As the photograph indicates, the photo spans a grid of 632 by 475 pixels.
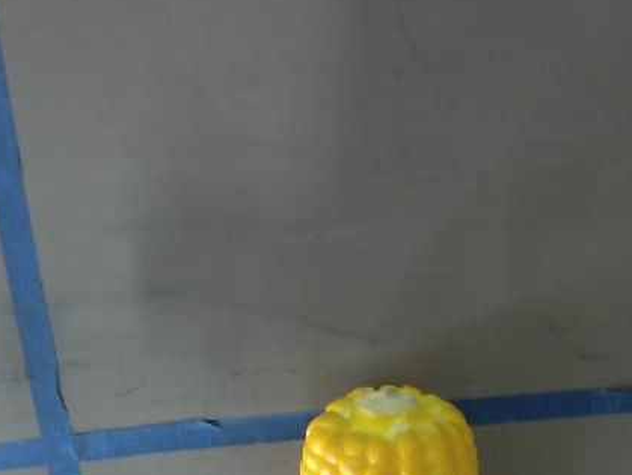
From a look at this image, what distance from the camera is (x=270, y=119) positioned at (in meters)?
0.21

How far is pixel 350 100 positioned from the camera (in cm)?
21.1

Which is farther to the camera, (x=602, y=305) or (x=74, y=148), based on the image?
(x=602, y=305)

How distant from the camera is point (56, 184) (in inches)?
8.28

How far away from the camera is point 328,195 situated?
21.6 cm

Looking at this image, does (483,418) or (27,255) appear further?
(483,418)

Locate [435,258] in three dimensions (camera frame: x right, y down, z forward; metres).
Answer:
(0.037, 0.007, 0.222)

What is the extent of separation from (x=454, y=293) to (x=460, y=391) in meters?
0.03

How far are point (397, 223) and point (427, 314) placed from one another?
0.03 m

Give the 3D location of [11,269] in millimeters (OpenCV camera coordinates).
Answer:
(-96, 10, 215)

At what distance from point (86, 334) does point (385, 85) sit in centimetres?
12.2

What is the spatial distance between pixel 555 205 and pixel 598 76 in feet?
0.13

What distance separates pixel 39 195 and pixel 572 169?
0.16 meters

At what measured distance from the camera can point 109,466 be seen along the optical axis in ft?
0.76

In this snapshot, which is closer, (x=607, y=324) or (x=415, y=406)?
(x=415, y=406)

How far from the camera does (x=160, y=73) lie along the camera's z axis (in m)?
0.21

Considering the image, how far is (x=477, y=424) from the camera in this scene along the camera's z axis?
234mm

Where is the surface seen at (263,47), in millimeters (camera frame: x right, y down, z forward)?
(-16, -55, 207)

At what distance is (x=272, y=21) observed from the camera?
0.20m

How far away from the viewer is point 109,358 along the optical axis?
0.729ft
